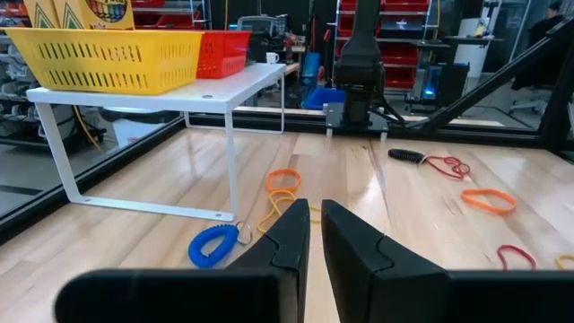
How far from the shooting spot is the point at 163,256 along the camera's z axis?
27.5 cm

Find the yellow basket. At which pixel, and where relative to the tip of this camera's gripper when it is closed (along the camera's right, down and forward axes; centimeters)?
(112, 56), offset (-16.6, -11.4, 14.5)

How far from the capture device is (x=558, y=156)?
1.696ft

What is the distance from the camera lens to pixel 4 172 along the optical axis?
2.137m

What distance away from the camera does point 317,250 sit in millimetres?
285

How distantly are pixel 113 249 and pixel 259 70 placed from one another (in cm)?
31.6

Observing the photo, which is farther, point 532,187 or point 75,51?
point 532,187

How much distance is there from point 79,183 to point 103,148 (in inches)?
98.39

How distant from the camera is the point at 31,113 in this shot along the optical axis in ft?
7.313

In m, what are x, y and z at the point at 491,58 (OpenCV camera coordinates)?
(2.576, -1.345, 3.673)

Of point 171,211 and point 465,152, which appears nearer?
point 171,211

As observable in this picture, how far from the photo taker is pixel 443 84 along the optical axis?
129.04 inches

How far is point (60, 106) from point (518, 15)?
16.363ft

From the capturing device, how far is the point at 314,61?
3185 mm

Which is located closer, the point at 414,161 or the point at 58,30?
the point at 58,30

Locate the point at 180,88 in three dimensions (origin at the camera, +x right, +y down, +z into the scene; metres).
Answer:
(-0.117, -0.082, 0.313)

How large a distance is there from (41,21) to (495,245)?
49.6cm

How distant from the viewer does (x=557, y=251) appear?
0.291 metres
